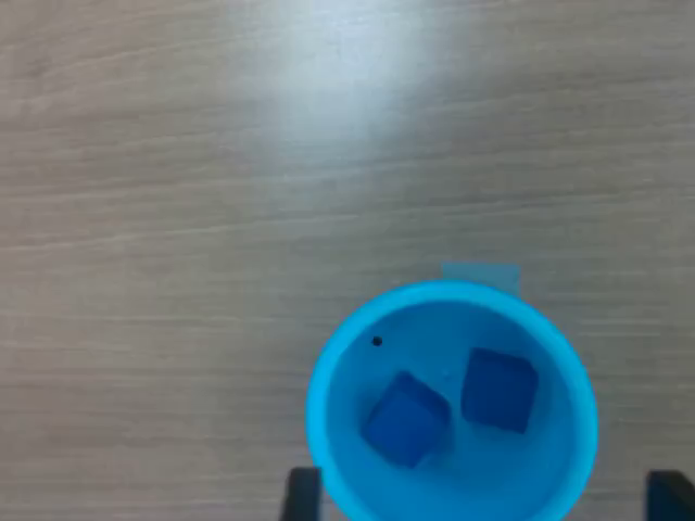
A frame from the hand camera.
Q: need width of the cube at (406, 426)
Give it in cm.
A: 3.0 cm
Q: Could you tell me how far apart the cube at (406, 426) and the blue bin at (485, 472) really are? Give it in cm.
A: 3.8 cm
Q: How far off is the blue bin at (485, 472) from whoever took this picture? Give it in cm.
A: 28.0 cm
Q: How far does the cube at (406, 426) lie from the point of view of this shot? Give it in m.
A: 0.279 m
